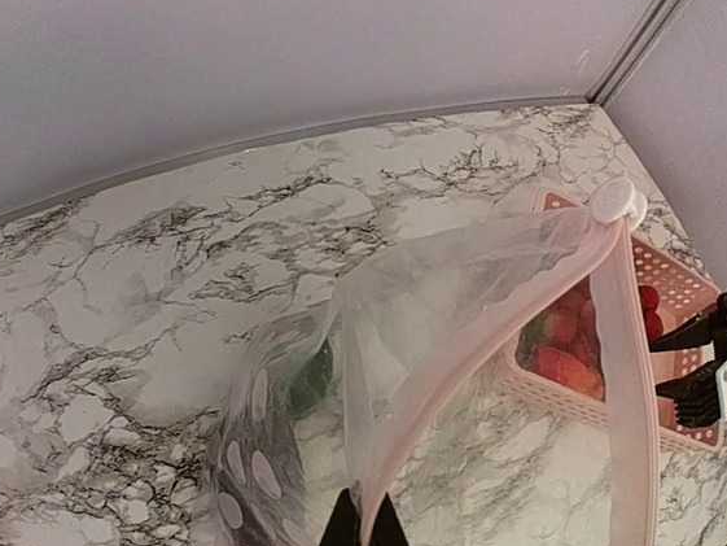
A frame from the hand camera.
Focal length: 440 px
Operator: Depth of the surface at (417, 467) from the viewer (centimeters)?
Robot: Approximately 36.7 cm.
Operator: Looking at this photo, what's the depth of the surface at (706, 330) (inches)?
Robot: Approximately 10.6 in.
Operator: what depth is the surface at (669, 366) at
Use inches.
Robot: Approximately 17.7 in.
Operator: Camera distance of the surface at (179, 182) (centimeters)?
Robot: Approximately 45.1 cm.
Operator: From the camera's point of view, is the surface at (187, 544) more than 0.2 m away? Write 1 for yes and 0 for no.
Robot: 1
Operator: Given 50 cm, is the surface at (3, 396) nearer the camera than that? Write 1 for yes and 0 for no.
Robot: 1
